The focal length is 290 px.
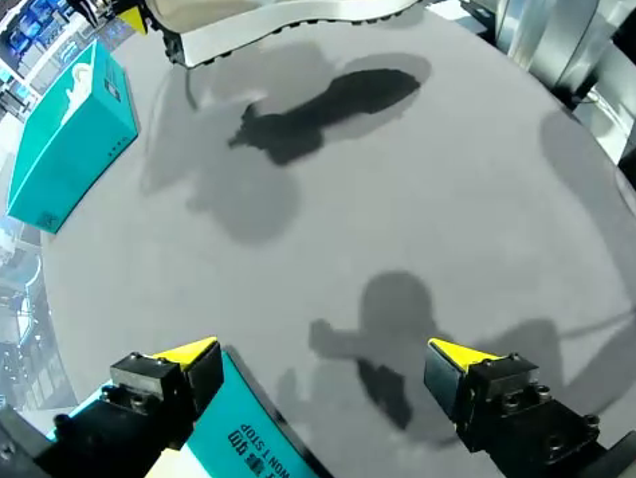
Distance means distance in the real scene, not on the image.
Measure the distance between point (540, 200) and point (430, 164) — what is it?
0.15 m

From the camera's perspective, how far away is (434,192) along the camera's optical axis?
0.30 metres

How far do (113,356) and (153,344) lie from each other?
0.10 m

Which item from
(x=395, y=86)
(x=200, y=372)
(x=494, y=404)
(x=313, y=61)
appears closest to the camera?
(x=494, y=404)

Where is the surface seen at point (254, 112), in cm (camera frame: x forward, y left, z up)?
(37.7, 9.5, 18.4)

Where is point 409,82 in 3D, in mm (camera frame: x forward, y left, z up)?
(348, -128, 225)

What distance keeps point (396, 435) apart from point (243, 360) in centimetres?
18.3

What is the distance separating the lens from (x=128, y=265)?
34.8 cm

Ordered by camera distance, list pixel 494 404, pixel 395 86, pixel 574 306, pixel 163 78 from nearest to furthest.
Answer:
pixel 494 404, pixel 574 306, pixel 395 86, pixel 163 78

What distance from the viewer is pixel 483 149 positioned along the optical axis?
0.30 meters

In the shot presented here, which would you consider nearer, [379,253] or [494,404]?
[494,404]

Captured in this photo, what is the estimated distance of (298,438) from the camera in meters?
0.25

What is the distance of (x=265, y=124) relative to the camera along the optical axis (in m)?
0.37

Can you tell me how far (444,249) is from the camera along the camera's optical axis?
279mm

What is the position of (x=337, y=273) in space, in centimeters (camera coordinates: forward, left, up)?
(29.3, -2.0, -3.5)

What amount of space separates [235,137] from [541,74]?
0.80m

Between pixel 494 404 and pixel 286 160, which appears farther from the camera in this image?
pixel 286 160

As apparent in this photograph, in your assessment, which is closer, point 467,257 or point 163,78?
point 467,257

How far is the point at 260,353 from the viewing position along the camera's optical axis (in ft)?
0.93

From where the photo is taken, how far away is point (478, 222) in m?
0.28

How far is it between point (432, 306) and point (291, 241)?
166 millimetres

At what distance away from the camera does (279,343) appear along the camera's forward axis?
0.929 ft

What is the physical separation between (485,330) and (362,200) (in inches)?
7.69
